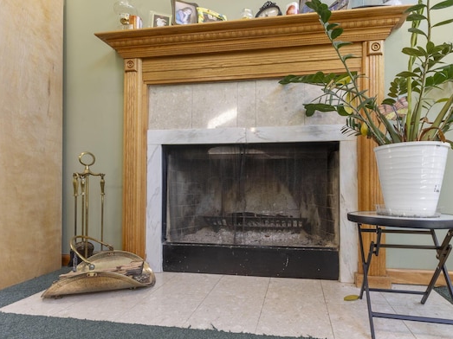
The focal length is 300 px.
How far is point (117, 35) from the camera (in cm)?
160.4
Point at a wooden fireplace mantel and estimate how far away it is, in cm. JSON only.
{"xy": [241, 63], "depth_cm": 160.8}
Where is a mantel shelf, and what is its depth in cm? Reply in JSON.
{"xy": [254, 34], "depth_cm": 152.9}
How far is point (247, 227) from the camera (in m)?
1.76
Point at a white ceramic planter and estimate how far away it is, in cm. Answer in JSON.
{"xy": [411, 176], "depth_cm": 105.9}
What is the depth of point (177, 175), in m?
1.79
